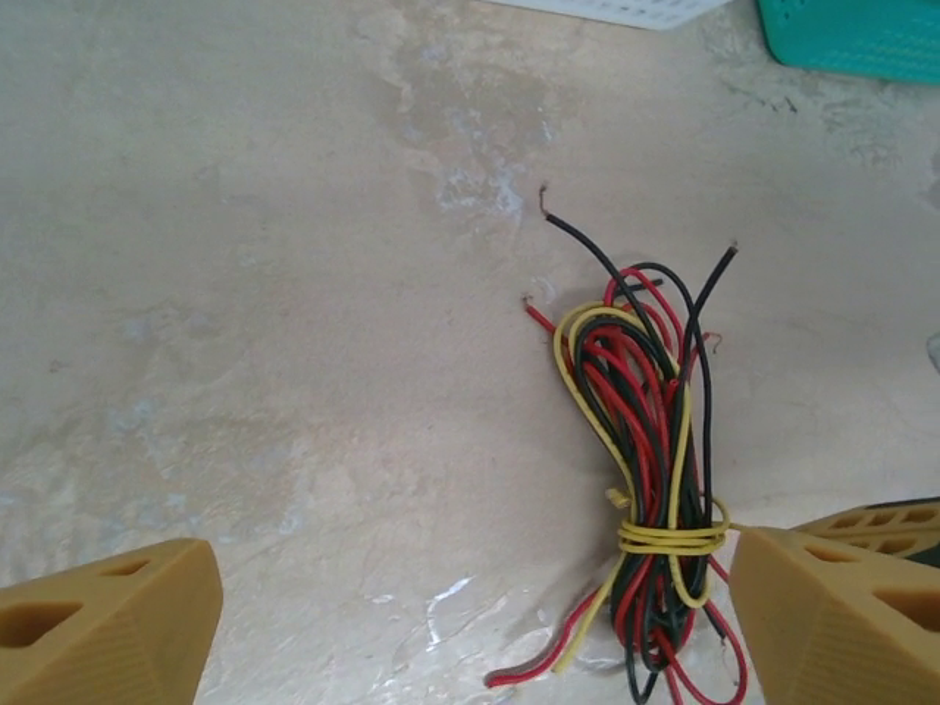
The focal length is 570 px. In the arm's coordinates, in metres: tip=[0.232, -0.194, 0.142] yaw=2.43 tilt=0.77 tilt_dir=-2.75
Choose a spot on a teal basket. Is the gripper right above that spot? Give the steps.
Teal basket: at (867, 37)
Spot straight below the gripper: (326, 510)
Error right in the image: about 0.259 m
Error up in the image: about 0.242 m
Image right, in the arm's axes = (cos(yaw), sin(yaw)) = (cos(2.43), sin(2.43)) = (-0.757, 0.653)
Image up, in the arm's axes = (-sin(yaw), cos(yaw)) = (-0.653, -0.757)
Move = error right * image right + error up * image up = 0.259 * (-0.757, 0.653) + 0.242 * (-0.653, -0.757) = (-0.354, -0.014) m
Goal = tip + move = (0.232, -0.194) + (-0.354, -0.014) = (-0.122, -0.208) m
Length of the move = sqrt((-0.354)^2 + (-0.014)^2) = 0.354 m
Lined up (within 0.02 m)? 0.354 >= 0.02, so no
